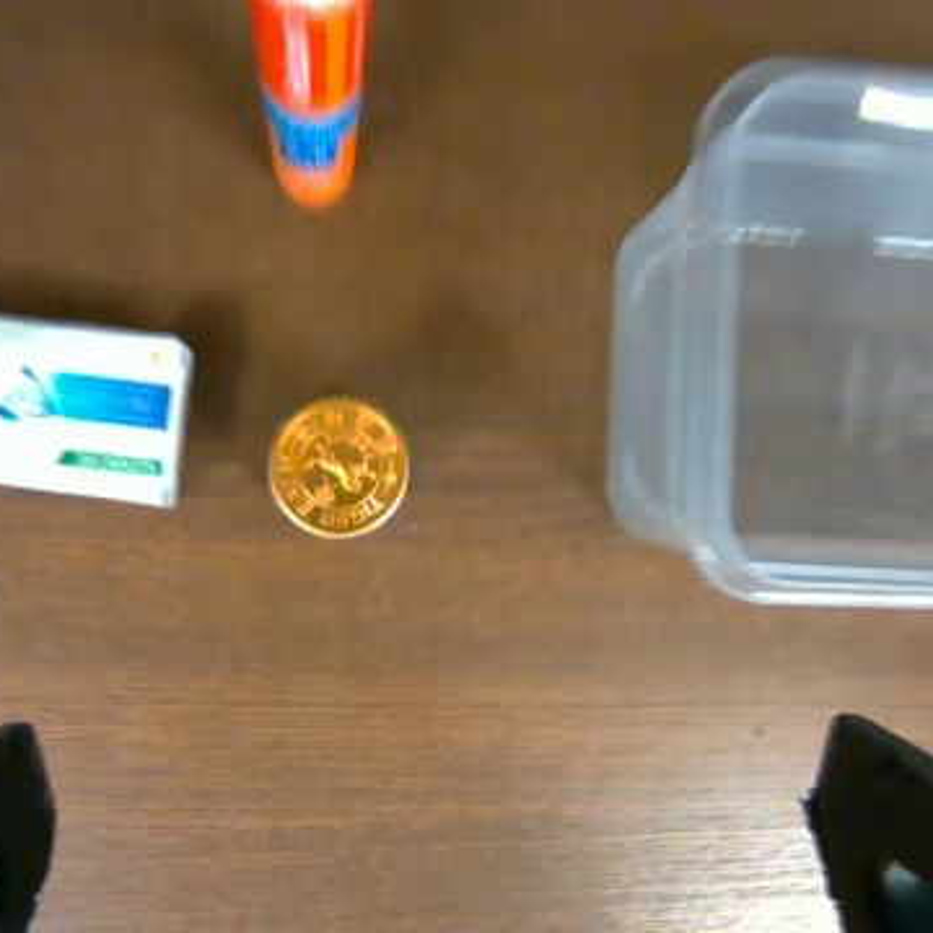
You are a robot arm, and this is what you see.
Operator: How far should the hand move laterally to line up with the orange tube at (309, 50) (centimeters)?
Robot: Left by 3.0 centimetres.
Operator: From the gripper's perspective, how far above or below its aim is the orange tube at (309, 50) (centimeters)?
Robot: Up by 7.4 centimetres.
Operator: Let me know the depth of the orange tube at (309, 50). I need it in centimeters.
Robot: Approx. 19.2 centimetres.
